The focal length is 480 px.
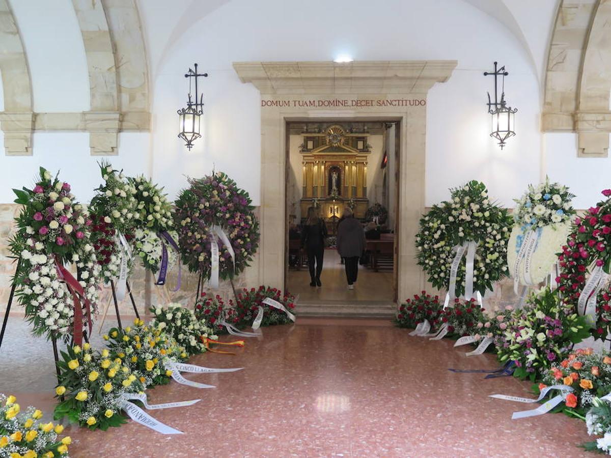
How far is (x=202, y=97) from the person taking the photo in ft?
23.7

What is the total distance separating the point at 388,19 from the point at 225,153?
3.14 m

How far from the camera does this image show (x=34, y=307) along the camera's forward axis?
3592 millimetres

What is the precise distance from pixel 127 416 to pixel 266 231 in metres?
3.99

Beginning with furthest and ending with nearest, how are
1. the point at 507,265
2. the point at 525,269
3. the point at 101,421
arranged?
the point at 507,265
the point at 525,269
the point at 101,421

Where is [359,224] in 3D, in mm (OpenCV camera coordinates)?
(1037, -93, 9117)

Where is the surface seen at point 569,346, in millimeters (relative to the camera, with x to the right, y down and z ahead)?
(2367, 1057, 4273)

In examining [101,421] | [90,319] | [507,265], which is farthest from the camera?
[507,265]

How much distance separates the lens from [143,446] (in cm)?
310

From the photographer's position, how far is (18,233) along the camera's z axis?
3.60 metres

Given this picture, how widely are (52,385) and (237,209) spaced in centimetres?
318

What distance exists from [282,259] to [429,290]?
2.26m

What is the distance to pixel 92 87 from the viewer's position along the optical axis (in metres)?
7.12

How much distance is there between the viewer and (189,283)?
7.27 m

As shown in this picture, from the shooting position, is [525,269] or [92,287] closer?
[92,287]

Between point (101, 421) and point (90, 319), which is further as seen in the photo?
point (90, 319)

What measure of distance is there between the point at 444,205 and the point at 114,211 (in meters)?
4.28

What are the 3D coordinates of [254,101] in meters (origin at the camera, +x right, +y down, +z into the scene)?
(-0.77, -1.94, 7.24)

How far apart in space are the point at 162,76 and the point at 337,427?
5.94 meters

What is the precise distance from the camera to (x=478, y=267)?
627cm

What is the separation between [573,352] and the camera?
4.07 m

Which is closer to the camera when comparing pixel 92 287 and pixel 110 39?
pixel 92 287

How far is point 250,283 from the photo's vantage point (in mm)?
7273
